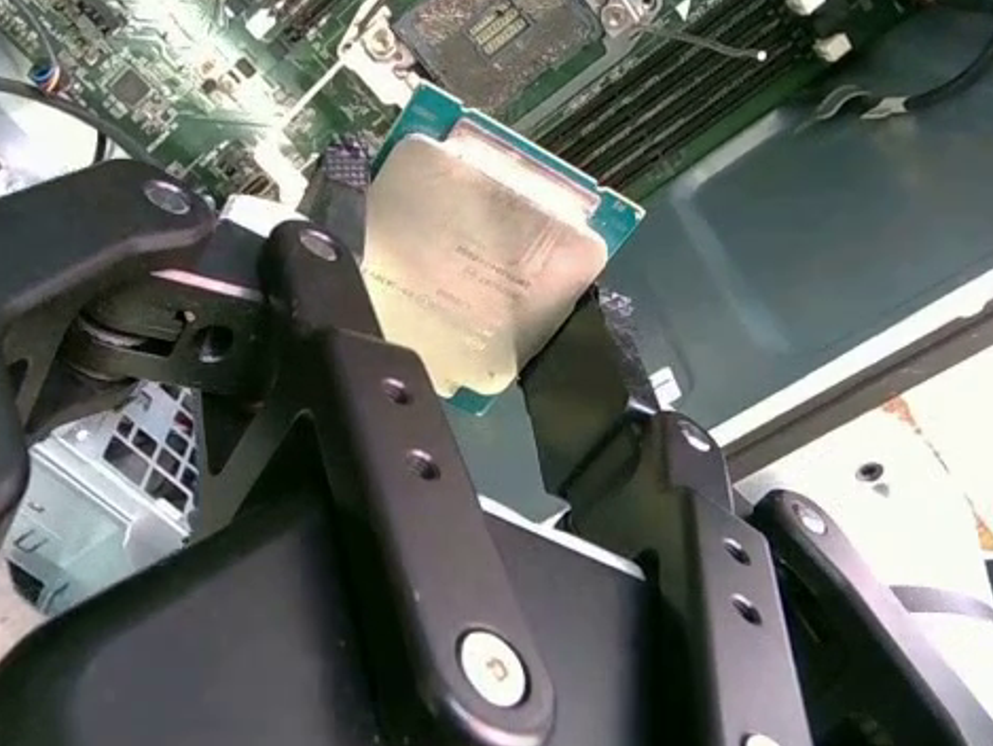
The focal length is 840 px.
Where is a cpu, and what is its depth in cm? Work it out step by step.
Pixel: (485, 261)
Opposite edges: (366, 192), (565, 316)
Apparent span = sqrt((565 - 366)^2 + (316 - 192)^2) = 234 px
Physical span: about 4.2 cm
Depth = focal length * physical span / apparent span = 840 * 4.2 / 234 = 15.1 cm
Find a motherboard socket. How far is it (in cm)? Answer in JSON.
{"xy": [502, 15], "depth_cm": 30.3}
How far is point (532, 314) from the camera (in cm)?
15.0
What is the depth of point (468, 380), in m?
0.157
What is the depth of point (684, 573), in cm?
8.8
